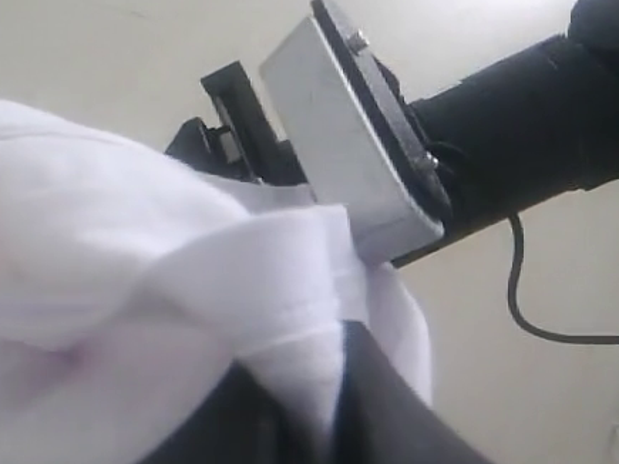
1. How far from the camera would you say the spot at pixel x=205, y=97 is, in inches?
17.7
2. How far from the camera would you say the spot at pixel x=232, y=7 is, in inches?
19.1
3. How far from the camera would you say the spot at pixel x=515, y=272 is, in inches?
19.4
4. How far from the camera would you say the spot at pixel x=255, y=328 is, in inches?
4.4
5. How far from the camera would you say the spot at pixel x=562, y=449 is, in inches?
18.4
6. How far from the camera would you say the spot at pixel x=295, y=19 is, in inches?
19.9
